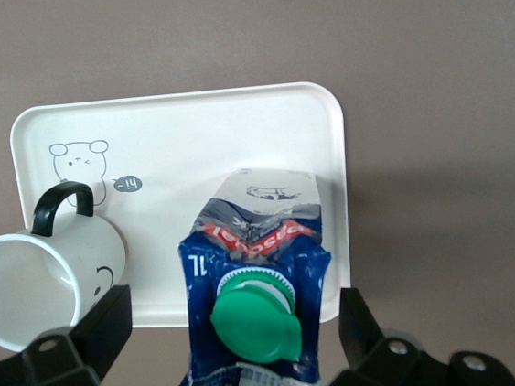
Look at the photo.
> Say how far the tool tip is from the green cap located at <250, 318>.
3.6 centimetres
